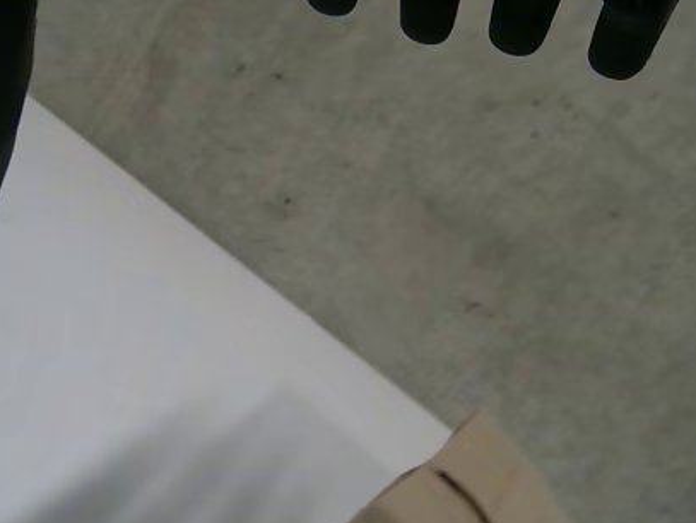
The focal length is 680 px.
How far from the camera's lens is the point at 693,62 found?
58.3 centimetres

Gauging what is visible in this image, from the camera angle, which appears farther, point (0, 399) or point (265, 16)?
point (265, 16)

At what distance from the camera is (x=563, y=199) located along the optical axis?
0.614 meters

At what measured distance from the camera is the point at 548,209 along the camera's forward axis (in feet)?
2.027

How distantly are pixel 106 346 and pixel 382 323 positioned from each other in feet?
1.092

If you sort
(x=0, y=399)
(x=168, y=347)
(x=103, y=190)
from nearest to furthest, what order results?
(x=0, y=399) → (x=168, y=347) → (x=103, y=190)

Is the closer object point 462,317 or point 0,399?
point 0,399

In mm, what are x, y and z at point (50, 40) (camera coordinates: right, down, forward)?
(-306, -228, 678)

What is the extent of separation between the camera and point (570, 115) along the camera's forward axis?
0.605 metres

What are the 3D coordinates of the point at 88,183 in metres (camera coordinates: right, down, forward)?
(-0.225, -0.067, 0.571)

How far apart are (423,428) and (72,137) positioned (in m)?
0.442

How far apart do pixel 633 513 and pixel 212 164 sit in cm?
52.2

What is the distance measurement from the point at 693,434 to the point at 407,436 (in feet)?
0.882

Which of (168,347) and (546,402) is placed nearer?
(168,347)

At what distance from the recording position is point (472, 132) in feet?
2.034

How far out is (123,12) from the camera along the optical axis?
0.661 metres

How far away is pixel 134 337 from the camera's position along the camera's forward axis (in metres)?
0.398

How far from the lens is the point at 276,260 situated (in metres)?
0.667

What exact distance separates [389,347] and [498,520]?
360 millimetres

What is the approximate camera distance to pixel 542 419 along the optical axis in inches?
25.30

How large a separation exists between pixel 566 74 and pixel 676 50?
0.088 metres

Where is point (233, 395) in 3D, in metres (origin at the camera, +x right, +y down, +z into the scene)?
(-0.072, 0.085, 0.419)

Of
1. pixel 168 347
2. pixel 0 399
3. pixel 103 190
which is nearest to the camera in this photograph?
pixel 0 399
